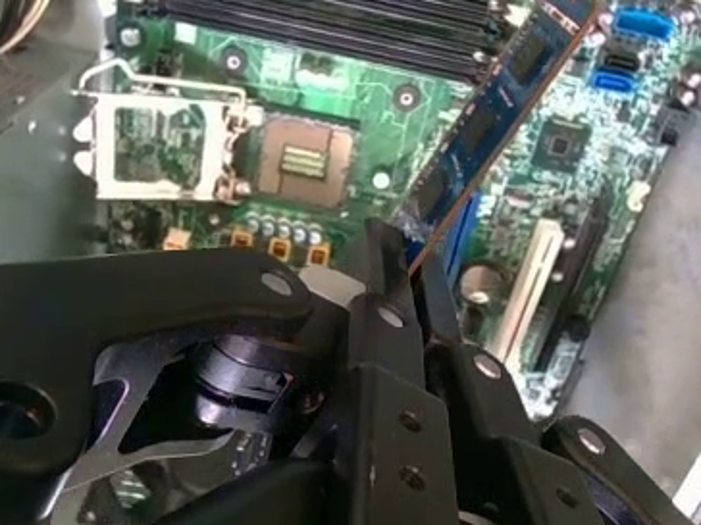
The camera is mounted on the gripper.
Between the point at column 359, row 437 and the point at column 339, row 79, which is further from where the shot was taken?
point at column 339, row 79

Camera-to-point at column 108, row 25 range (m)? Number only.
0.33

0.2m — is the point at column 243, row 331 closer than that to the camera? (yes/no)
Yes.

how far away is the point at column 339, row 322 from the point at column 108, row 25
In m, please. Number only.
0.25

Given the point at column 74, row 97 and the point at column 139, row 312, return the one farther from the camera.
point at column 74, row 97

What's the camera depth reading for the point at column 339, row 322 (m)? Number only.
0.12

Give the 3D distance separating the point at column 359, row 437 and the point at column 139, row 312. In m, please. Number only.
0.03

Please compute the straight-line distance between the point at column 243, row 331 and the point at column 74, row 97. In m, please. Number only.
0.24

